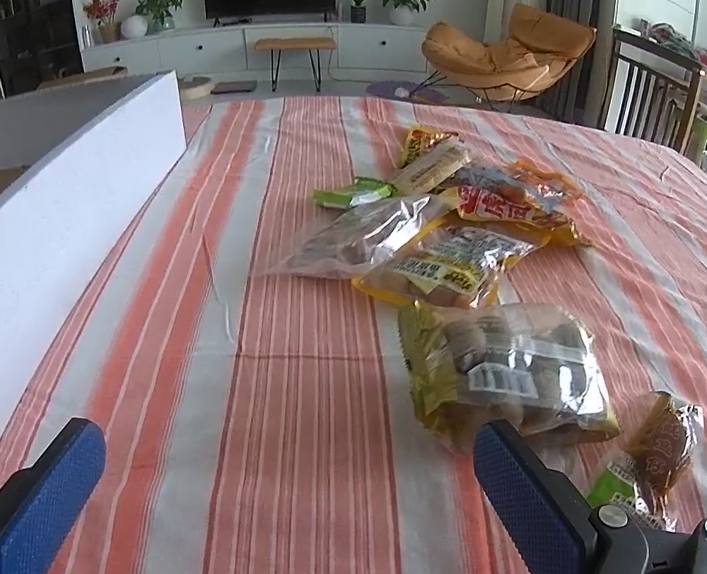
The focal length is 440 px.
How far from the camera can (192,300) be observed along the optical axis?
273 mm

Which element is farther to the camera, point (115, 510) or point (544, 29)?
point (544, 29)

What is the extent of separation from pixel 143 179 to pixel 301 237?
164 millimetres

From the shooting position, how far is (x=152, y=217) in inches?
13.80

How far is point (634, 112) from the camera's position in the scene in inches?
72.54

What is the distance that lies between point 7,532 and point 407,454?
0.582 feet

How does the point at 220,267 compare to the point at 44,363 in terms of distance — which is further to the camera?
the point at 220,267

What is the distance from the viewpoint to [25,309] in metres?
0.202

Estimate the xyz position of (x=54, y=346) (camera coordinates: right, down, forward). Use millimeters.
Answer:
(-190, 38, 230)

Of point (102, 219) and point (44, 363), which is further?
point (102, 219)

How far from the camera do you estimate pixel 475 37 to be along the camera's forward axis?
2.563 metres

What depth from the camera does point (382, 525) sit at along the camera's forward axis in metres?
0.170

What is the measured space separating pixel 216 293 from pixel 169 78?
264 mm

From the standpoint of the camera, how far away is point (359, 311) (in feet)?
0.899

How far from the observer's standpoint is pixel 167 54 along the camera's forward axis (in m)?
2.368

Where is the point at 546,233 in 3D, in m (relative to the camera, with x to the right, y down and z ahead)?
(0.155, -0.042, 0.322)

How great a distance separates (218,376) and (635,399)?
25.4 centimetres

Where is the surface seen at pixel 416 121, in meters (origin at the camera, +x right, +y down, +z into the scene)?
(0.090, -0.221, 0.557)

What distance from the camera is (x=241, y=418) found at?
208mm

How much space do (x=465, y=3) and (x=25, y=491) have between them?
10.411 feet

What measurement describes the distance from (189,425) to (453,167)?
1.015 ft

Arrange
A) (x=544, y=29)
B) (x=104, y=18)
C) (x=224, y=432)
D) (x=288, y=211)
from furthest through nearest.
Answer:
(x=104, y=18)
(x=544, y=29)
(x=288, y=211)
(x=224, y=432)

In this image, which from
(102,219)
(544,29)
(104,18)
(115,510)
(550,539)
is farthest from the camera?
(104,18)
